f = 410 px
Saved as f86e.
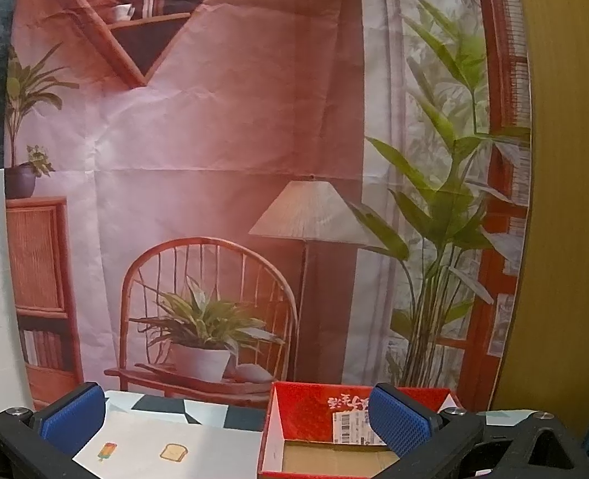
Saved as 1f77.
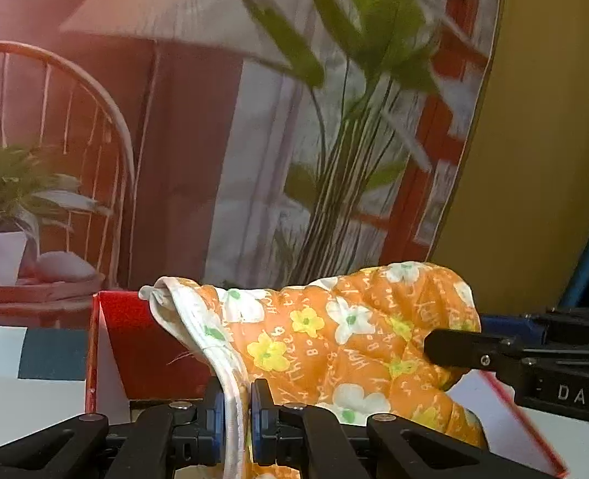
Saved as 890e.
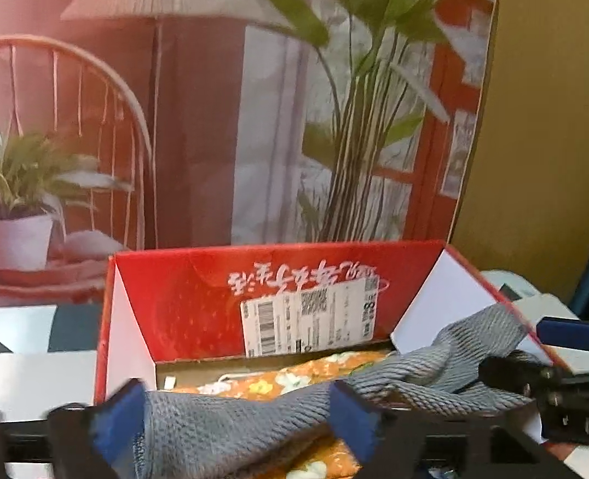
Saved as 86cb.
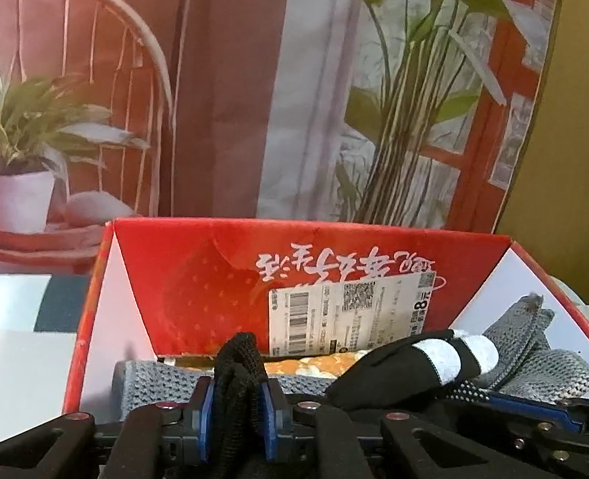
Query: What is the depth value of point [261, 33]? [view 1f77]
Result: 451mm.
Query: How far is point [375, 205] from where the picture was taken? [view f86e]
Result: 796mm.
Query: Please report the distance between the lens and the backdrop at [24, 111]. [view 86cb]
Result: 368mm.
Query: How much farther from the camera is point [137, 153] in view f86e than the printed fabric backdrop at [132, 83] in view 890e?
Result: 351mm.
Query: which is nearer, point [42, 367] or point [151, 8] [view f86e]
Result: Point [151, 8].
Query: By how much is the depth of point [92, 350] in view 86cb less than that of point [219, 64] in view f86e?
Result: 607mm.
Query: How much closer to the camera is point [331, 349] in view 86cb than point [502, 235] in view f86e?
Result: 488mm.
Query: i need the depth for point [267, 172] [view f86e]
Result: 790mm.
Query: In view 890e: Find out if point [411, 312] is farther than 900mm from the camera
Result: No.
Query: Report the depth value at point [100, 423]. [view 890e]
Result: 84mm.
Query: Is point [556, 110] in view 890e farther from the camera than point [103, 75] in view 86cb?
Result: Yes.
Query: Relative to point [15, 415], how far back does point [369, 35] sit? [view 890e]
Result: 235mm.
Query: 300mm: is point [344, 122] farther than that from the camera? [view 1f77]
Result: Yes.
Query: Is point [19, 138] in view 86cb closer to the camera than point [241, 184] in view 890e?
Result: Yes.
